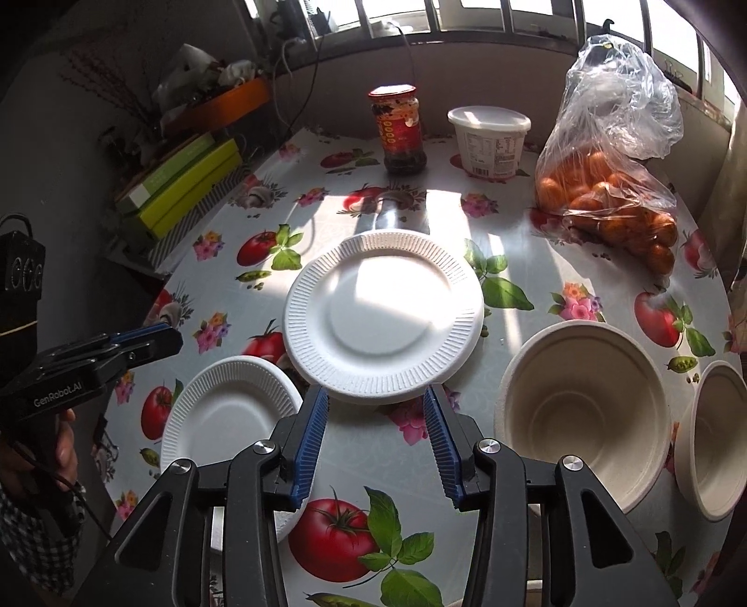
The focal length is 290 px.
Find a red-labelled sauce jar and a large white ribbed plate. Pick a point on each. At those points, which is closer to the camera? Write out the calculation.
Red-labelled sauce jar: pixel (399, 131), depth ≈ 33.4 cm
Large white ribbed plate: pixel (383, 318), depth ≈ 25.3 cm
Comparison: 25.3 < 33.4
Closer to the camera: large white ribbed plate
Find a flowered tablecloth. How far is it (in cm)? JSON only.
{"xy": [420, 467], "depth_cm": 17.8}
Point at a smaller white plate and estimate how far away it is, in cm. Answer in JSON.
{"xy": [229, 416], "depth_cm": 22.9}
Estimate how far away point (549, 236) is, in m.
0.270
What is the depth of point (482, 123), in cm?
27.9
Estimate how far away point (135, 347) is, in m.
0.131
